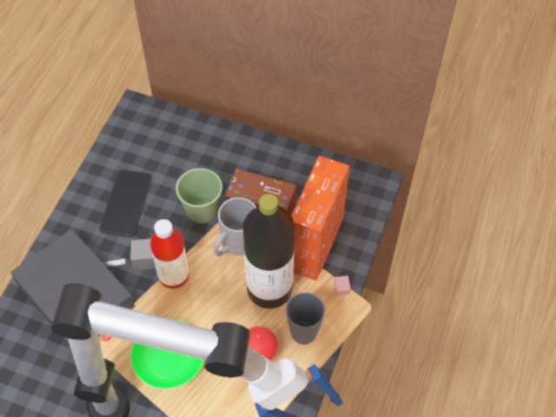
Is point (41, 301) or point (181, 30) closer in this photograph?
point (41, 301)

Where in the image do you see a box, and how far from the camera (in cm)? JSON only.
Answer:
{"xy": [319, 215], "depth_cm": 150.5}

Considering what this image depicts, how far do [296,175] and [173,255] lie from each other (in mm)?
366

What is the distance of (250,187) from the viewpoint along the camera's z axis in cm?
167.4

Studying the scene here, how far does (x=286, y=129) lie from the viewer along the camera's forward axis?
6.568ft

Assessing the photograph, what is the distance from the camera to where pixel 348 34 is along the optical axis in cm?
166.8

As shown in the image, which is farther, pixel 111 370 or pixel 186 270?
pixel 186 270

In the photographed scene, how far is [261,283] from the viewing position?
5.034 feet

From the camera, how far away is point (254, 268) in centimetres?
149.9

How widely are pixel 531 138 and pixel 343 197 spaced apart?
1.38 m

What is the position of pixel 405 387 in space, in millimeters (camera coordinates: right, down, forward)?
(350, 491, 2354)

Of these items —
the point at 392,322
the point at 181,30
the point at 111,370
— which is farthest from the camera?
the point at 392,322

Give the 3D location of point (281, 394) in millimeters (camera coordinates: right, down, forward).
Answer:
(6, 274, 1257)

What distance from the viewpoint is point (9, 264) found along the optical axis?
2550mm

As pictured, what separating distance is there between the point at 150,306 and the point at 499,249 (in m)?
1.32

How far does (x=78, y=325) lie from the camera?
112.2 centimetres

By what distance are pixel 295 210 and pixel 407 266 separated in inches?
43.74

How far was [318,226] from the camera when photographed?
1.49 meters
